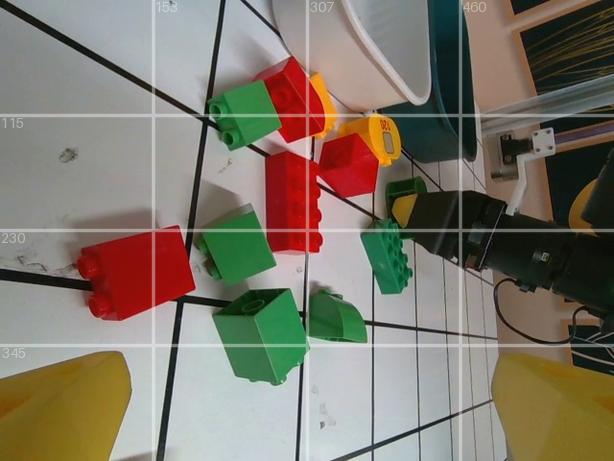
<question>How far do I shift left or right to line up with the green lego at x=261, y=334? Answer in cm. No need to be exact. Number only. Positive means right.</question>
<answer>-2</answer>
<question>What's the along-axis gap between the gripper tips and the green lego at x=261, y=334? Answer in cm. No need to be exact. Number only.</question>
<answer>7</answer>
